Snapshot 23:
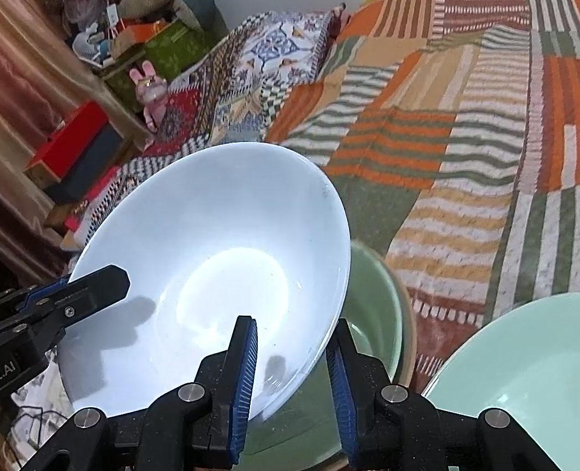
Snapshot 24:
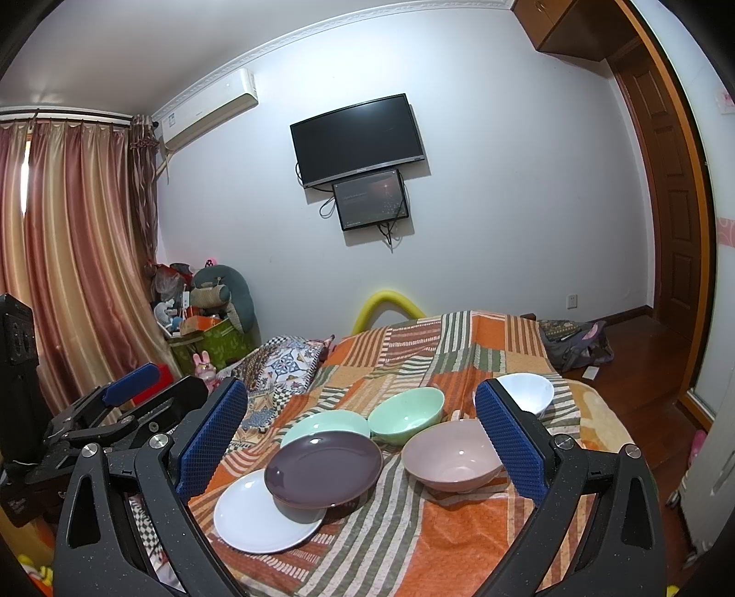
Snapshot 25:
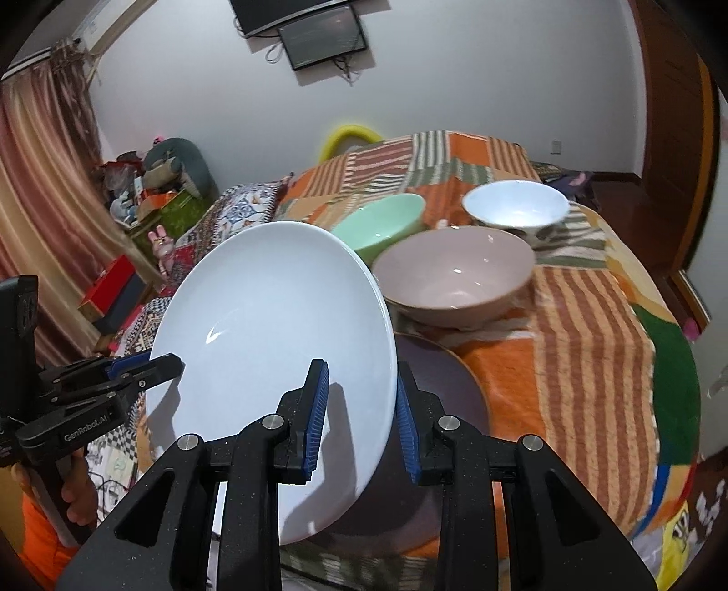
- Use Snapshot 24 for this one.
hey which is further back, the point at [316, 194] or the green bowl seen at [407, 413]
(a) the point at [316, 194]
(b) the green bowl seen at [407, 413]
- a
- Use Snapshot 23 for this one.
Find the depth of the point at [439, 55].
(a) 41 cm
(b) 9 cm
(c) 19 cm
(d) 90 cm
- a
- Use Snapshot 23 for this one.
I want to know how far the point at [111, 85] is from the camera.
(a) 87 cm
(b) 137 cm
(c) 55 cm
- b
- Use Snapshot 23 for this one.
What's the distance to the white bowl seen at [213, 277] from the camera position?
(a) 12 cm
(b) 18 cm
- b
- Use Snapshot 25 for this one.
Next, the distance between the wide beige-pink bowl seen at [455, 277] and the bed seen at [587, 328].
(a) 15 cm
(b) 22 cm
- a
